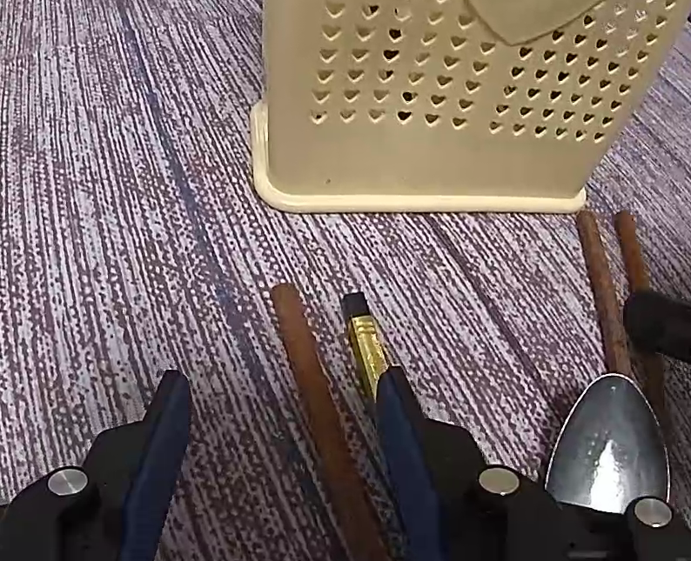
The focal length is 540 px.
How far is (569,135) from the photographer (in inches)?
6.65

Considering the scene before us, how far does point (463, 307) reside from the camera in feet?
0.541

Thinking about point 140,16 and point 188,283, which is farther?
point 140,16

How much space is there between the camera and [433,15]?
0.126 m

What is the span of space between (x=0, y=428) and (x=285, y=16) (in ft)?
0.428

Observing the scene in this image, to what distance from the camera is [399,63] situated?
0.453 ft

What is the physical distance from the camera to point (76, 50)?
0.702 ft

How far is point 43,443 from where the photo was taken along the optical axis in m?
0.117

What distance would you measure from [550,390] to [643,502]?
0.083 metres

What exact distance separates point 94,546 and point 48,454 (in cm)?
6.2

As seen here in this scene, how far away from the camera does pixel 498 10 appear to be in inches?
4.86

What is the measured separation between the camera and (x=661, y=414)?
152 millimetres

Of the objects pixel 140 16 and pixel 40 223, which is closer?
pixel 40 223

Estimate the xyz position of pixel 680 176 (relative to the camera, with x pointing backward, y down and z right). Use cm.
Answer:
(-23.6, -5.0, 17.7)

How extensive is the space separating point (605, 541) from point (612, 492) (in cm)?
5.9

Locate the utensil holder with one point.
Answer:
[471,5]

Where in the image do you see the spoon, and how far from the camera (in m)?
(610,444), 0.124 m

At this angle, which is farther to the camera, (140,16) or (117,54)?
(140,16)

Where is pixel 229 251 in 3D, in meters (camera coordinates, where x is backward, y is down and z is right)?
(-0.163, -0.009, -0.036)
